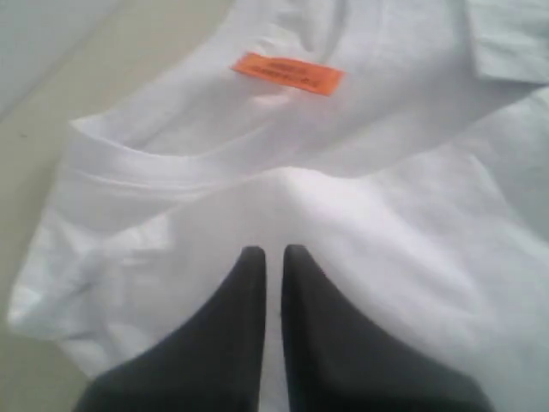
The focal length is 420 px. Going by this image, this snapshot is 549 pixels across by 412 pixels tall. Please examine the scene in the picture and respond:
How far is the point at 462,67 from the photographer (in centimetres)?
21.0

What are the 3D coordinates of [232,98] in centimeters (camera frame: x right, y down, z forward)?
(-2.0, -4.5, 21.4)

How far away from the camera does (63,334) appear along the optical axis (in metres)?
0.177

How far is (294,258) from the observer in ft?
0.353

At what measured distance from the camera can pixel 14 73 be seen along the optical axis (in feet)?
0.731

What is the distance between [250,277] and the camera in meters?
0.102

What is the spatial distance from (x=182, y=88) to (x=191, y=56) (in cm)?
2.0

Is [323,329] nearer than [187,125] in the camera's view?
Yes

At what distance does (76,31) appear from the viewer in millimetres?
231

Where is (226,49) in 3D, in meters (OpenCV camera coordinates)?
(-0.025, -0.072, 0.222)

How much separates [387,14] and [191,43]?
10.4 centimetres

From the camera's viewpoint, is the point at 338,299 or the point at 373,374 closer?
the point at 373,374

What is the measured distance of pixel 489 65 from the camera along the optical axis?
207 millimetres

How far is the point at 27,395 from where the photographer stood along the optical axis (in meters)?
0.169

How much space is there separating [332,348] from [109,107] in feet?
0.603

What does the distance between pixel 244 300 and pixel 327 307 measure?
0.018 metres

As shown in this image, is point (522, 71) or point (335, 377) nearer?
point (335, 377)
